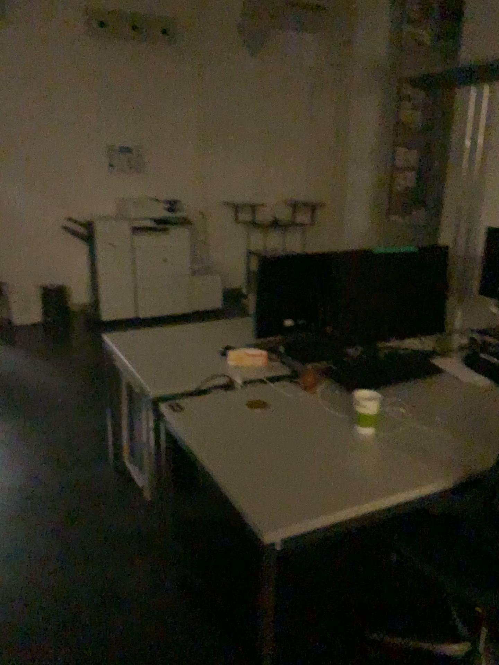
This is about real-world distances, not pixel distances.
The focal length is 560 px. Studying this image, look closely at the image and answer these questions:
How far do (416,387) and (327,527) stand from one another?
921mm

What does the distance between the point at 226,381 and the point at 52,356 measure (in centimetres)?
302

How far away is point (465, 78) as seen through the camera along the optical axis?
2305 mm

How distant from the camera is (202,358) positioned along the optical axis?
241 centimetres

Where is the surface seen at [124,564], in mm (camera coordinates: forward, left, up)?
(2219, 491, -947)

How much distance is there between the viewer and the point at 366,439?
1.72 meters

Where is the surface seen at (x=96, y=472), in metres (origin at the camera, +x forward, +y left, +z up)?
(2.87, 0.78, -0.76)

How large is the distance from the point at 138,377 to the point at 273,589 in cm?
99

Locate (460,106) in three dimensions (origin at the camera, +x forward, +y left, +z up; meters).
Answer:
(3.63, -1.37, 1.42)

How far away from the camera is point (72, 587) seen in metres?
2.10

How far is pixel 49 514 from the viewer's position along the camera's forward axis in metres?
2.53

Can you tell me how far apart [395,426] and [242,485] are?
0.61m

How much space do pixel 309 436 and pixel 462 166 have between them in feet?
8.63

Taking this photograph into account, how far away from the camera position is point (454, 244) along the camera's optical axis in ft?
12.0

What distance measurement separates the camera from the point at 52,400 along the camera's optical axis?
146 inches

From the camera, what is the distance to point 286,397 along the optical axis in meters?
2.03

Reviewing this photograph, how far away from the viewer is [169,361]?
242 centimetres

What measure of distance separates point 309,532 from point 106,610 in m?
0.99
